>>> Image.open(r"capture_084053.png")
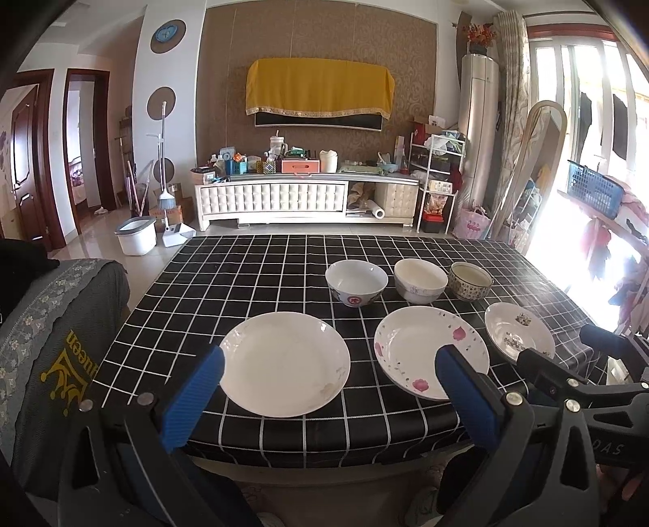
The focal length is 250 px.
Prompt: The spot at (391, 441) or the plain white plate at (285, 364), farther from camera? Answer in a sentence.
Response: Between the plain white plate at (285, 364) and the spot at (391, 441), the one that lies farther from the camera is the plain white plate at (285, 364).

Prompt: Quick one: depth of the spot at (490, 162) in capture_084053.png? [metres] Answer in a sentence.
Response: The image puts the spot at (490, 162) in capture_084053.png at a depth of 1.706 m.

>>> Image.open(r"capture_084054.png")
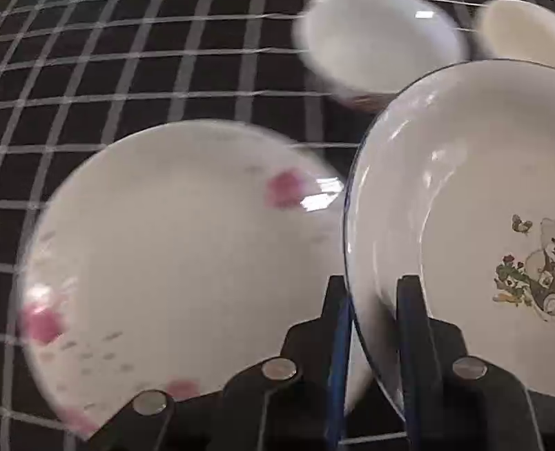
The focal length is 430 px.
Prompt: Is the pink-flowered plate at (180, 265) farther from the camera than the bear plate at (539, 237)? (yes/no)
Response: Yes

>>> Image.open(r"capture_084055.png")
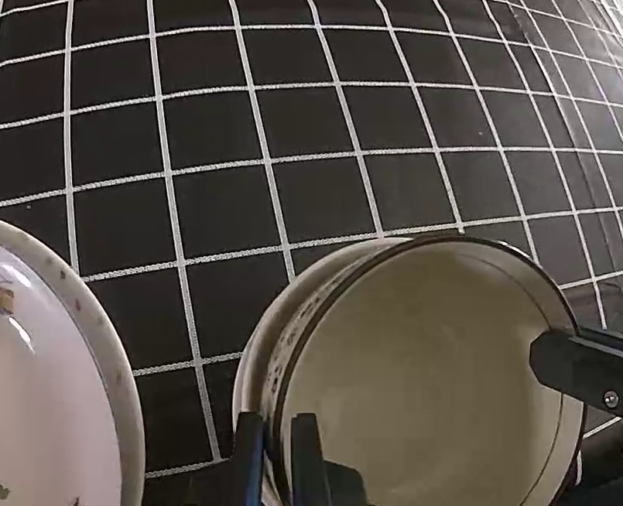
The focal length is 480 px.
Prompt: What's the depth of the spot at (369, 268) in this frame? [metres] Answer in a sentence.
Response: The camera is separated from the spot at (369, 268) by 0.133 m.

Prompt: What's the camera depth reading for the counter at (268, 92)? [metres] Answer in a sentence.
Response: Relative to the camera, the counter at (268, 92) sits at a depth of 0.257 m.

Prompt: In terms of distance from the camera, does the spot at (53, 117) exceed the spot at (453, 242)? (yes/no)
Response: Yes

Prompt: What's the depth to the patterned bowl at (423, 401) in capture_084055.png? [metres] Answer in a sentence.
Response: The patterned bowl at (423, 401) in capture_084055.png is at a depth of 0.151 m.

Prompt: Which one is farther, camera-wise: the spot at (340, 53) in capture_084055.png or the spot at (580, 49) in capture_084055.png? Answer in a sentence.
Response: Of the spot at (340, 53) in capture_084055.png and the spot at (580, 49) in capture_084055.png, the more distant from the viewpoint is the spot at (580, 49) in capture_084055.png.

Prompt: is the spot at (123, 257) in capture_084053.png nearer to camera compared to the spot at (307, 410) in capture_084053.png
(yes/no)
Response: No

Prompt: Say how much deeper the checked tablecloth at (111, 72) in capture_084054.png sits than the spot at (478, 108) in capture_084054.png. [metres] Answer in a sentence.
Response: Measured from the camera, the checked tablecloth at (111, 72) in capture_084054.png sits behind the spot at (478, 108) in capture_084054.png by 0.166 m.

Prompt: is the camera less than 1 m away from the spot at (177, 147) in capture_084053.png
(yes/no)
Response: No

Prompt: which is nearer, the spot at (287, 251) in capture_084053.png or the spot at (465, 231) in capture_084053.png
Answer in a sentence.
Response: Of the spot at (465, 231) in capture_084053.png and the spot at (287, 251) in capture_084053.png, the one nearer the lens is the spot at (287, 251) in capture_084053.png.

